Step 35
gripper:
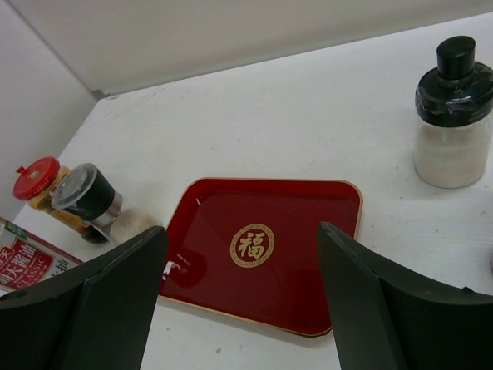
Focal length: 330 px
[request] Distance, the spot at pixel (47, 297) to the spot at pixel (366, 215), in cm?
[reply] 32.3
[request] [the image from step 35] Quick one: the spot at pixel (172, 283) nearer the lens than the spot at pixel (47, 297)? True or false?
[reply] False.
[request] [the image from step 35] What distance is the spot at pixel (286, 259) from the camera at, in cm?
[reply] 34.8
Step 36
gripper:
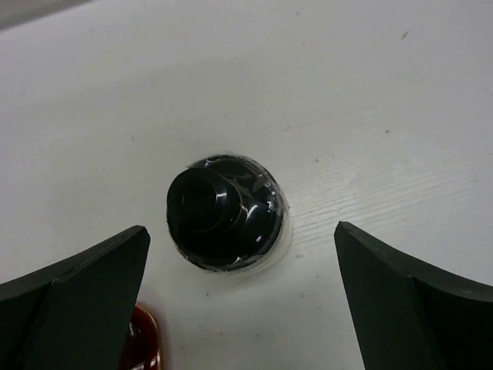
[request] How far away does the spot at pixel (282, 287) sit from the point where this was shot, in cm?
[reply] 24.8
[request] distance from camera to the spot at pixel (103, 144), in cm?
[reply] 29.8
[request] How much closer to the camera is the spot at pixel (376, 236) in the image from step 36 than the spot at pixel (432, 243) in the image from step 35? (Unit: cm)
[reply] 5.3
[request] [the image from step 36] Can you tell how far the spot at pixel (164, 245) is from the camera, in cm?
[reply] 26.8
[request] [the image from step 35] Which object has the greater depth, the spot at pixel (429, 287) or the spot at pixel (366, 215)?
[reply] spot at pixel (366, 215)
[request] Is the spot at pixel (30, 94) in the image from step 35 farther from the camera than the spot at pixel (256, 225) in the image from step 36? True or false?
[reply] True.
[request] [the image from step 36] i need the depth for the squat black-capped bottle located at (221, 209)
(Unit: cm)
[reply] 12.2
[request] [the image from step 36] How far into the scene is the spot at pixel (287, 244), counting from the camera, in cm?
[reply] 25.3
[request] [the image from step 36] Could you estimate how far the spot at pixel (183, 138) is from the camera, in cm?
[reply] 28.8
